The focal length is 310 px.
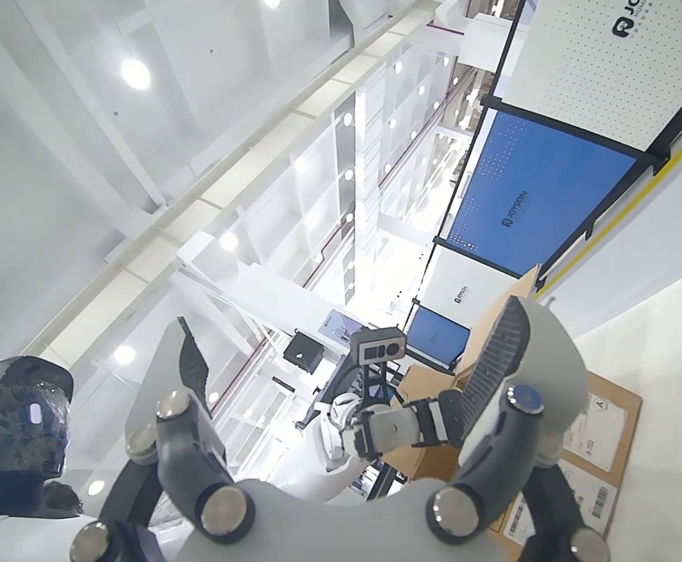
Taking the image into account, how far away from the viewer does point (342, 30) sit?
5.87m

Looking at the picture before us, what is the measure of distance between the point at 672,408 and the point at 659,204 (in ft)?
6.50

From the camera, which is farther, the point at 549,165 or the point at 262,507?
the point at 549,165

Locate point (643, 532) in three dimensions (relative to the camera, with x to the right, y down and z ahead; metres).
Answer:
(0.281, 0.235, 0.245)

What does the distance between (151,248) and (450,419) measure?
16.193ft

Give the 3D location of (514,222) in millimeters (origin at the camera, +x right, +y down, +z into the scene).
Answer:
(1526, -495, 2670)

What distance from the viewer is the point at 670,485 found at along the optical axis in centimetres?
24.2

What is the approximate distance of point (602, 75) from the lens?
159.7cm

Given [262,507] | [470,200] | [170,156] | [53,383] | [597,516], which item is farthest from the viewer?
[170,156]

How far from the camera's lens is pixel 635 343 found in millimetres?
386

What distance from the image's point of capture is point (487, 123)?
217.3 centimetres

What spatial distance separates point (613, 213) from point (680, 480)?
8.452 ft

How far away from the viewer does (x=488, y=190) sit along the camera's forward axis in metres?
2.58

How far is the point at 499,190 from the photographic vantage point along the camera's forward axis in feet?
8.30

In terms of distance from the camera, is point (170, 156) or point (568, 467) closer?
point (568, 467)

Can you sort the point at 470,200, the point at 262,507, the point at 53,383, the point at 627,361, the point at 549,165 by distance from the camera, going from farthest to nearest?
the point at 470,200, the point at 549,165, the point at 53,383, the point at 627,361, the point at 262,507

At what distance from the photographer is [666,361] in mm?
318

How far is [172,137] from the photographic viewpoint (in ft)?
15.16

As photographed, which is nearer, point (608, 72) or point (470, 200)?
point (608, 72)

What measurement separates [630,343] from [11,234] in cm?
530.5

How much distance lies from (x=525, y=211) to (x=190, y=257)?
155.33 inches

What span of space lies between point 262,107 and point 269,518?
6.25m

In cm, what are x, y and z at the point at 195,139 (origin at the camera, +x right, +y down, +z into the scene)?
(-227.4, -215.2, 486.4)
